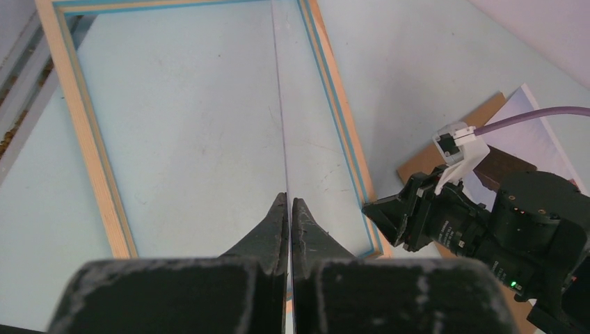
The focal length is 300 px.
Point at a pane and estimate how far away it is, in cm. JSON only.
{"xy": [179, 62], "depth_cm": 38.0}
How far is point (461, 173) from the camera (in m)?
0.324
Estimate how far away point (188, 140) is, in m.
0.375
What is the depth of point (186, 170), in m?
0.371
